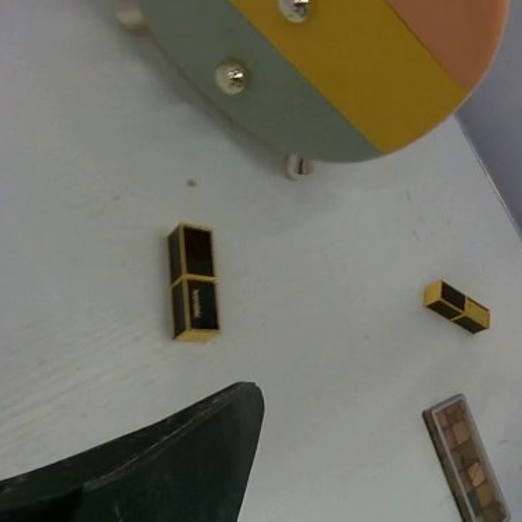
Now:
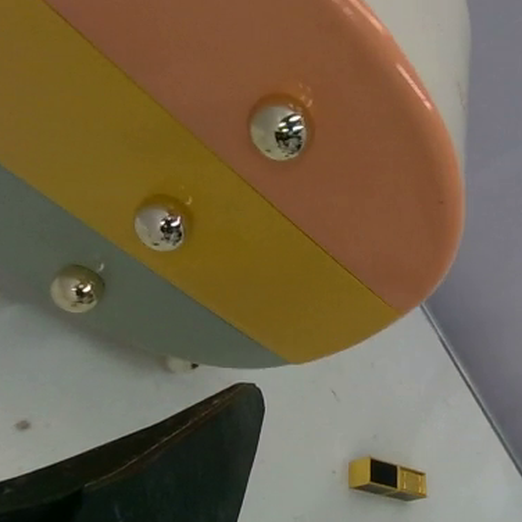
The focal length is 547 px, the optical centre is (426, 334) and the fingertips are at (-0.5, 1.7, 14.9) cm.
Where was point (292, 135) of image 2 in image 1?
out of view
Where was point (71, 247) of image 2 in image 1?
[231, 40]
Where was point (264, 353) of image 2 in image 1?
[360, 144]
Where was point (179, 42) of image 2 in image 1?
out of view
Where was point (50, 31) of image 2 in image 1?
out of view
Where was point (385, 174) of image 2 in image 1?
out of view
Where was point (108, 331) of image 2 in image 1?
[250, 126]
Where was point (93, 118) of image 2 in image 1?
out of view
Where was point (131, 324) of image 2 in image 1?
[266, 116]
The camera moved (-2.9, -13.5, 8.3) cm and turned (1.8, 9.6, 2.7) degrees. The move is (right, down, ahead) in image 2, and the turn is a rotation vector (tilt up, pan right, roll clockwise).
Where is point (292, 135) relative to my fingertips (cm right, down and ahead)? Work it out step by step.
In image 1: out of view, so can't triangulate
Depth ≈ 18.9 cm
Right of the camera = (x − centre x) × depth / focal length = (292 − 426) × 18.9 / 547 = -4.6 cm
Down from the camera = (y − centre y) × depth / focal length = (135 − 334) × 18.9 / 547 = -6.9 cm
From the fingertips = (right, down, depth) − fingertips = (-4.6, -6.9, 18.9) − (-0.5, 1.7, 14.9) = (-4.1, -8.6, 4.0) cm
Is that point where the fingertips would close? no
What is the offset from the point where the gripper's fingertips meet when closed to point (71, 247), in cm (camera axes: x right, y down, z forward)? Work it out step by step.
In image 1: (231, 40)
Lens distortion: small
Corrected for the turn = (231, 40) rotated by (-1.8, -9.6, -2.7) degrees = (110, 52)
Disparity in y = 52 − 247 = -195 px
Pixels from centre = 52 − 334 = -282 px
Depth = (focal length × move down − pixels from centre × move ahead) / disparity = (547 × (-13.5) − (-282) × 8.3) / (-195) = (-7384.5 − (-2340.6)) / (-195) = -5043.9 / (-195) = 25.9 cm
Right of the camera ≈ -17.1 cm
Down from the camera ≈ -4.1 cm
From the fingertips = (right, down, depth) − fingertips = (-17.1, -4.1, 25.9) − (-0.5, 1.7, 14.9) = (-16.6, -5.8, 11.0) cm
Is that point where the fingertips would close? no
